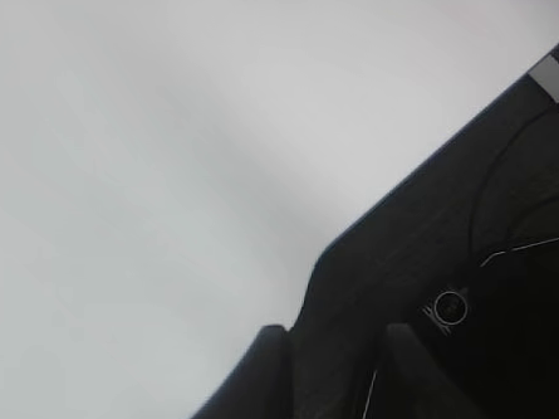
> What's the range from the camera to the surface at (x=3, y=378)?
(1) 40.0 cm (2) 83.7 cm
(1) 40.0 cm
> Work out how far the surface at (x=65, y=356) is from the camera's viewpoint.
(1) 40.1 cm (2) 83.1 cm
(1) 40.1 cm
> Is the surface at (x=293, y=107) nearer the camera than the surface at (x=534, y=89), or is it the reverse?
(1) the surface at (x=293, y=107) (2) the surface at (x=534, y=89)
(1) the surface at (x=293, y=107)
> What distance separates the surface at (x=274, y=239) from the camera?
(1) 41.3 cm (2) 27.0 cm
(1) 41.3 cm
